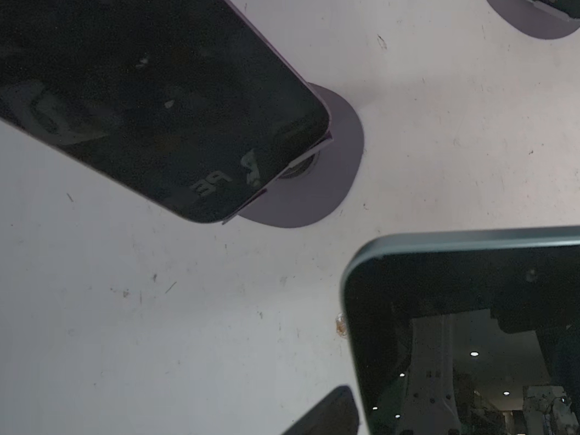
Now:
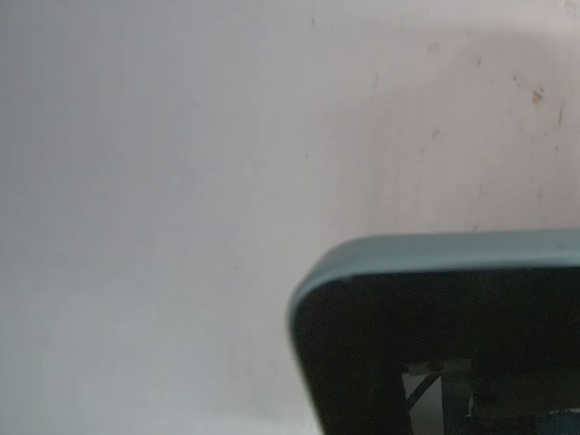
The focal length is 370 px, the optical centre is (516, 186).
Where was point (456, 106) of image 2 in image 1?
[94, 304]
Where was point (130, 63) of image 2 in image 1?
out of view
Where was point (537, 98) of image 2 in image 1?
[140, 284]
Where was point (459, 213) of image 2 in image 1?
[104, 362]
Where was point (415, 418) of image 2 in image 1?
on the gripper
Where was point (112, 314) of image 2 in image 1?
out of view
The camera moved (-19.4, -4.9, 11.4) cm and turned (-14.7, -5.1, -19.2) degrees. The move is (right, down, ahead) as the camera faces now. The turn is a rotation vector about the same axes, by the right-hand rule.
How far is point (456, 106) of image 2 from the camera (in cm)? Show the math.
In image 1: (94, 304)
Lens distortion: small, but non-square pixels can throw off triangulation
Depth by eye ≈ 10.7 cm
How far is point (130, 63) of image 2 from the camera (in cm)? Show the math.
In image 1: out of view, so can't triangulate
Depth by eye ≈ 10.4 cm
